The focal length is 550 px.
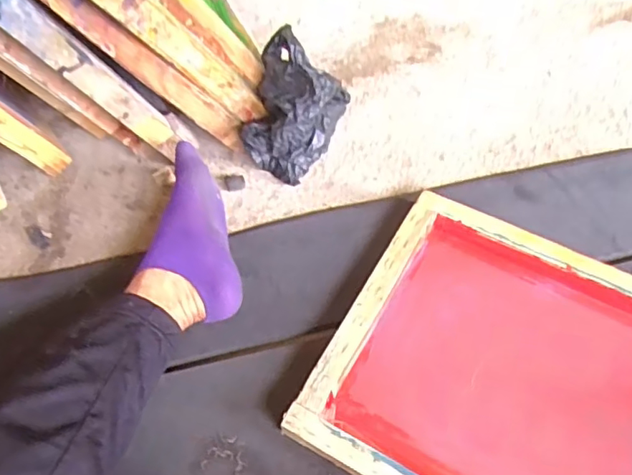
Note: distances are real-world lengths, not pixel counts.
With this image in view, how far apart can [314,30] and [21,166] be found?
0.530 metres

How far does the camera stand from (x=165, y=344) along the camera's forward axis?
23.89 inches

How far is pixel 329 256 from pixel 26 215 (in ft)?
1.397

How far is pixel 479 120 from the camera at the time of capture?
85.3cm

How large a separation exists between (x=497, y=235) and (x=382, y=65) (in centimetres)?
38.2

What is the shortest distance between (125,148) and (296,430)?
0.493m

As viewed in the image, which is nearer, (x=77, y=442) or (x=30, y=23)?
(x=77, y=442)

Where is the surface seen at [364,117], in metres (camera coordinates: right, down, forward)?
(0.075, -0.187, 0.864)

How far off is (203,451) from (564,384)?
40.4cm

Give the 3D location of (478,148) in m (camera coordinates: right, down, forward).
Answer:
(0.241, -0.132, 0.824)

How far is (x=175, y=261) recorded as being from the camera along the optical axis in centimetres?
64.4

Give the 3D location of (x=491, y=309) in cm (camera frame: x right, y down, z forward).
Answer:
(21.6, 8.9, 68.2)

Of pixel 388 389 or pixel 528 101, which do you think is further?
pixel 528 101

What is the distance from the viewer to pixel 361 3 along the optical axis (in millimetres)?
1004

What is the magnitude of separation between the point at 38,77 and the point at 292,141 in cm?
31.3

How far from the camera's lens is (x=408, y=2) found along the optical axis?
1008mm

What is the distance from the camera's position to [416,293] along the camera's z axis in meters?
0.694

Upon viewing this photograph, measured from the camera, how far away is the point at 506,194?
0.762 m

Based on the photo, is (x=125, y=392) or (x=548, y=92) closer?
(x=125, y=392)

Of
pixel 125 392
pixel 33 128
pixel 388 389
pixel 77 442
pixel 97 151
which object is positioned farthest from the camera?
pixel 97 151

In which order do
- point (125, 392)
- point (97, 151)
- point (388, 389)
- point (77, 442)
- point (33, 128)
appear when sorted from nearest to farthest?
point (77, 442) < point (125, 392) < point (388, 389) < point (33, 128) < point (97, 151)

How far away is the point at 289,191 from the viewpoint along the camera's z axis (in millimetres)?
794

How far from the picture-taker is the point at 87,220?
2.516ft
